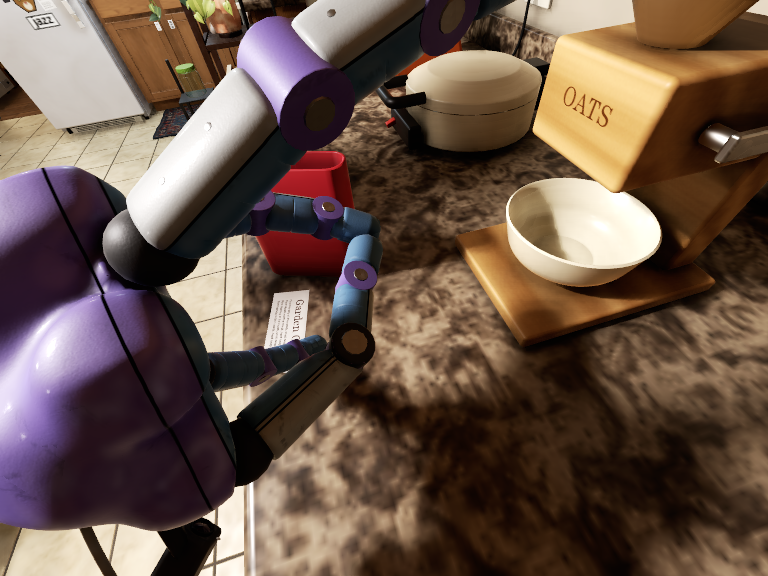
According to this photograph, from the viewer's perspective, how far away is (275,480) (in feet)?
0.806

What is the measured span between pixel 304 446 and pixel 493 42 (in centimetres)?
96.6

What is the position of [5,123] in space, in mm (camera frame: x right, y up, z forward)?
(-3792, 1648, 3281)

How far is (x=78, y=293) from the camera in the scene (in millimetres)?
90

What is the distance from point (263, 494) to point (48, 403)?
0.693 feet

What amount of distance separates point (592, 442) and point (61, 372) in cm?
30.3

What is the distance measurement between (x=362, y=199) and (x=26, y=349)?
412 millimetres

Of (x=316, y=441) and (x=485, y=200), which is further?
(x=485, y=200)

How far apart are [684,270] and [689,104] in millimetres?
213

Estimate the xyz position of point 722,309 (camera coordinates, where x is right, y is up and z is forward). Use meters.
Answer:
(0.321, -0.020, 0.311)

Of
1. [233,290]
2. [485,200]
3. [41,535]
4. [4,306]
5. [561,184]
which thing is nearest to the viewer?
[4,306]

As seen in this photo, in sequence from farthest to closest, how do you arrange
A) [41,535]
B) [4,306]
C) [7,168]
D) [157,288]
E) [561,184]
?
1. [7,168]
2. [41,535]
3. [561,184]
4. [157,288]
5. [4,306]

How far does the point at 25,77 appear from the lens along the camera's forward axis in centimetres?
258.4

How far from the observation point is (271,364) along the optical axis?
0.240 m

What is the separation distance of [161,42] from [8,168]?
1.602 meters

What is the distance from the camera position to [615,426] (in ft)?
0.828

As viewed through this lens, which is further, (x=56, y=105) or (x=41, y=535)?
(x=56, y=105)

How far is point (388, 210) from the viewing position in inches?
17.52

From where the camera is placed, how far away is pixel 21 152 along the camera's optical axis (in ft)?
9.234

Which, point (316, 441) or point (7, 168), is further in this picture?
point (7, 168)

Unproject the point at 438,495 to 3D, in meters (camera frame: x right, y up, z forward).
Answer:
(0.039, -0.147, 0.232)

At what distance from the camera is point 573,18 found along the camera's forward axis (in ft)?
1.960

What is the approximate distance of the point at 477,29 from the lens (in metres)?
0.851
